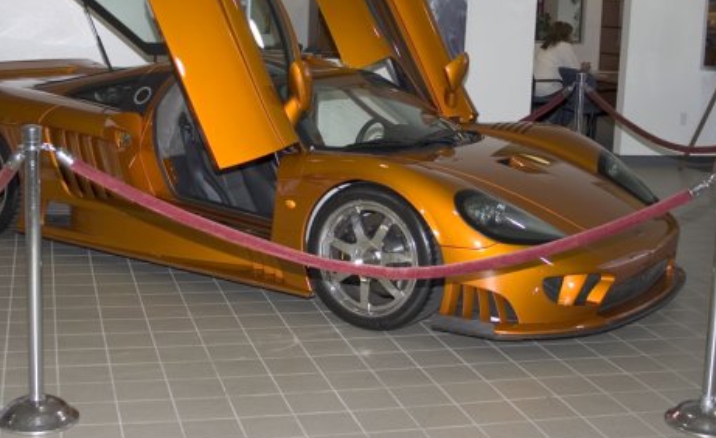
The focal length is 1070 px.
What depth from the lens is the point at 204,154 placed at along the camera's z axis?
5.99 meters

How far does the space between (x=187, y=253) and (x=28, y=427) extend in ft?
5.92

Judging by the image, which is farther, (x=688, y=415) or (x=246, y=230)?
(x=246, y=230)

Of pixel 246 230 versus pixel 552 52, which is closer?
pixel 246 230

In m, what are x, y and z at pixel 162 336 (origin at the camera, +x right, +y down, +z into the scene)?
(-0.92, 0.55, 5.05)

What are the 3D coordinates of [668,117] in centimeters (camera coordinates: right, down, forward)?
(328, -108, 1145)

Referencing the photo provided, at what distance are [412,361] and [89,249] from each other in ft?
8.82

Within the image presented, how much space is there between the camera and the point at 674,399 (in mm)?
4499

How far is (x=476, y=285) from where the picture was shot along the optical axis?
4784 mm

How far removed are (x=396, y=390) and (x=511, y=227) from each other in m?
0.92

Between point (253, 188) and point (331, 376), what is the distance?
158 cm

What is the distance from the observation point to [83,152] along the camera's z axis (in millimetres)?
6001

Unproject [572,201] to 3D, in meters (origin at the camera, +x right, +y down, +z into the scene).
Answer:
(1.01, -0.09, 5.12)

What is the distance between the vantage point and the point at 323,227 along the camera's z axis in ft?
16.8

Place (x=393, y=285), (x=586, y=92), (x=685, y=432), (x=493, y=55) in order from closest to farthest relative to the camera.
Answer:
(x=685, y=432), (x=393, y=285), (x=586, y=92), (x=493, y=55)

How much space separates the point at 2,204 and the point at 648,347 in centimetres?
395

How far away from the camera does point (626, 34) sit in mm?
11127

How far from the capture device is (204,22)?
4984 millimetres

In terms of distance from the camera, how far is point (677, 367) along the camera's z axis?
491cm

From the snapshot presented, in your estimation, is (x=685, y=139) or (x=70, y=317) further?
(x=685, y=139)

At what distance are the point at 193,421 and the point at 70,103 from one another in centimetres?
279

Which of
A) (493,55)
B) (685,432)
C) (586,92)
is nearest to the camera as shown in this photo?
(685,432)

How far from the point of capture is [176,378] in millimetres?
4497
